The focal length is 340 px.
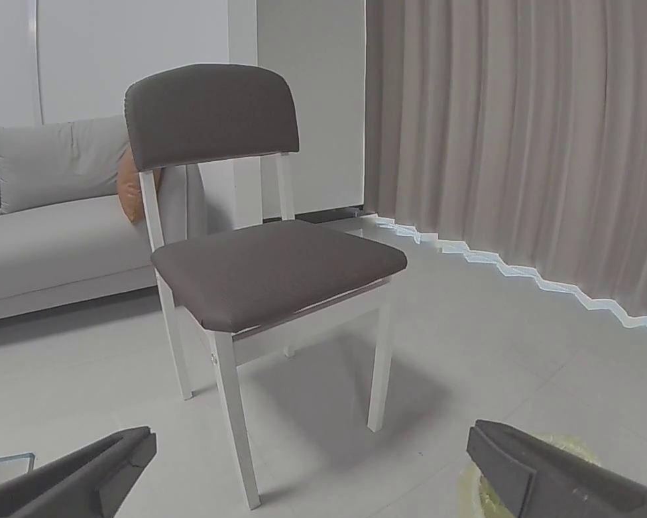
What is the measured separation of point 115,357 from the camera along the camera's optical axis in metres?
0.978

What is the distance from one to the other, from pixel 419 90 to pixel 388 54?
0.387 metres

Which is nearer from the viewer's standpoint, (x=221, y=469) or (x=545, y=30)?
(x=221, y=469)

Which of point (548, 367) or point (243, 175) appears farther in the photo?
point (243, 175)

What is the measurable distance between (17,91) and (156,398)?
5.582ft

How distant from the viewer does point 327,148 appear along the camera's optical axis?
229.3 cm

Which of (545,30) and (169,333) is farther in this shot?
(545,30)

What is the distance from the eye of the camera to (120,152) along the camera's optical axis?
1372 millimetres

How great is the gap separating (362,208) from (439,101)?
101.3 cm

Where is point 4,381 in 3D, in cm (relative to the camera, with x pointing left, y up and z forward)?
(100.6, -39.2, 78.8)

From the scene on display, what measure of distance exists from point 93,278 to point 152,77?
2.635 feet

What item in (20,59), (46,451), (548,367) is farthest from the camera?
(20,59)

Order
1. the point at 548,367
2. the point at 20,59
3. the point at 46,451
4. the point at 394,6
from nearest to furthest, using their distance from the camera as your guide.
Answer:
the point at 46,451 → the point at 548,367 → the point at 20,59 → the point at 394,6

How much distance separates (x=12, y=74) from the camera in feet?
3.925

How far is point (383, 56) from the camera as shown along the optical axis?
2106mm

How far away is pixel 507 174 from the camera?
5.331ft

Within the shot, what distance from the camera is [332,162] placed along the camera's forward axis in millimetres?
2345

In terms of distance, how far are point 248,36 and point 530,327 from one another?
59.57 inches

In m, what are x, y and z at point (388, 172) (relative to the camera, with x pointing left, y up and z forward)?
(-0.446, 0.594, 2.305)

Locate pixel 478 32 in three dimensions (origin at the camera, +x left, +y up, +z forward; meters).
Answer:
(-0.835, 1.190, 1.535)

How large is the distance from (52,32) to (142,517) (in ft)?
6.826

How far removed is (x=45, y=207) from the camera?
1224mm

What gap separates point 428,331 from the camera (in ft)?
3.826
